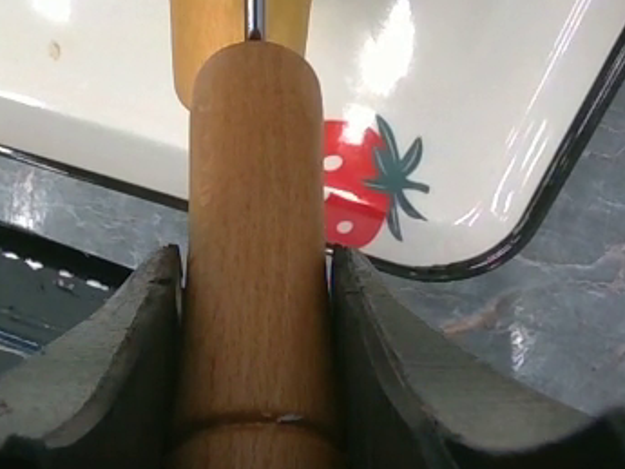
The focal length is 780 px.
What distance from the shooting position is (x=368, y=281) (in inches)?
4.82

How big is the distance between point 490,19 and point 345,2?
5.4 cm

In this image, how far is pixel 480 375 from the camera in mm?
88

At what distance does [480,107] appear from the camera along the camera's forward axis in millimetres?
308

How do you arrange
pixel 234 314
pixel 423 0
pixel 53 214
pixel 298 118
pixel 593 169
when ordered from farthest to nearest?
pixel 53 214 > pixel 593 169 > pixel 423 0 > pixel 298 118 > pixel 234 314

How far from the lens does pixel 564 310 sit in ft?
1.22

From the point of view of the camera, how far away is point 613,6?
10.93 inches

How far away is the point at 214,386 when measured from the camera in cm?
11.6

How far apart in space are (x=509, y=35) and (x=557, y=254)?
0.11 metres

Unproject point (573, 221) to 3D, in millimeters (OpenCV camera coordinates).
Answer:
(111, -6, 342)

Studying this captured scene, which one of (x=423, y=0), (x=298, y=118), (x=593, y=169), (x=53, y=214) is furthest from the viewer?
(x=53, y=214)

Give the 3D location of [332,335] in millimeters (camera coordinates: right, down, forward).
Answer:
(3, 16, 129)

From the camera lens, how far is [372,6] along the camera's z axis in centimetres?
28.8

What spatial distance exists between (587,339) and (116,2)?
26.3 cm

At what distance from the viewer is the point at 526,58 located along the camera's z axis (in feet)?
0.96

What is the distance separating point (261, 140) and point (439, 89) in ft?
0.59

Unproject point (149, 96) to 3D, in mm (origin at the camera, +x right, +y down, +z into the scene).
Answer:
(-68, -58, 321)

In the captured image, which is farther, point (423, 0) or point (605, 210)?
point (605, 210)

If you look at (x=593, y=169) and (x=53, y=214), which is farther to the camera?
(x=53, y=214)

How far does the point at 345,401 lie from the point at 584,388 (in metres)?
0.33

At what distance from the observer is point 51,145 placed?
1.124 feet

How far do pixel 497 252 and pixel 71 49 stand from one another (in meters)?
0.20

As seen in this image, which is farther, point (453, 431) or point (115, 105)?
point (115, 105)
